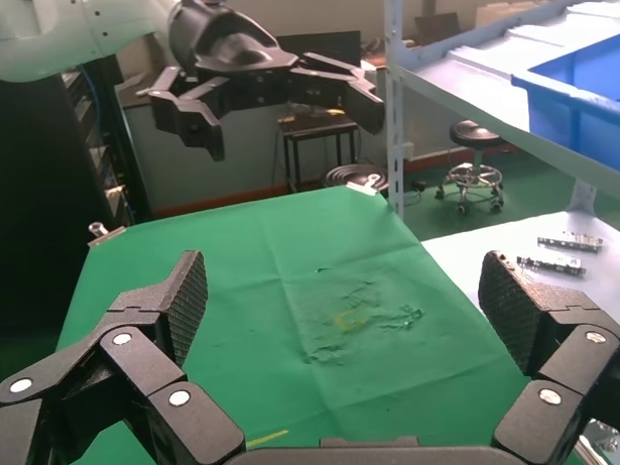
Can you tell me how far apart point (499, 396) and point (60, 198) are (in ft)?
5.541

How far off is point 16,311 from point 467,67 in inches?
78.23

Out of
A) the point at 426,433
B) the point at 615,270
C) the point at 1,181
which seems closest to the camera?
the point at 426,433

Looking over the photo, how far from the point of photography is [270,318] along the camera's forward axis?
63.4cm

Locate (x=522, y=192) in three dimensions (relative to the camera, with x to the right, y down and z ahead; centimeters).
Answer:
(128.6, -24.3, 262.6)

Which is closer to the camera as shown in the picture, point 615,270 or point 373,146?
point 615,270

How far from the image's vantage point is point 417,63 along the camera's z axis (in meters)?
0.678

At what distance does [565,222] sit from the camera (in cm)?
96.0

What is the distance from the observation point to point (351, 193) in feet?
3.058

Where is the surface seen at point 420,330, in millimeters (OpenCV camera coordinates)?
(150, 133, 590)

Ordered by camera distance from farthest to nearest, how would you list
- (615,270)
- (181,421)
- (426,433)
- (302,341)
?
(615,270), (302,341), (426,433), (181,421)

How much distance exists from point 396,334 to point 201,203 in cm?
222.7

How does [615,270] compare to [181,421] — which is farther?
[615,270]

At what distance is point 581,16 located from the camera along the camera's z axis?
2.186ft

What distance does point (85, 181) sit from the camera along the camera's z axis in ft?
5.492

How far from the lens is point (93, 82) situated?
1.926 metres

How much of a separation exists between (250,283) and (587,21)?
64.4 cm

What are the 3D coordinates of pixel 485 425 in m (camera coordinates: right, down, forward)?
(0.191, 0.210, 0.470)

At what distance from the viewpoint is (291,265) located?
2.412 feet

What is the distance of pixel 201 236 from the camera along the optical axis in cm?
83.1

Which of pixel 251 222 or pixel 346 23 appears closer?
pixel 251 222

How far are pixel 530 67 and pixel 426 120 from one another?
2.498m

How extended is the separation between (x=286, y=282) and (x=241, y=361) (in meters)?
0.164
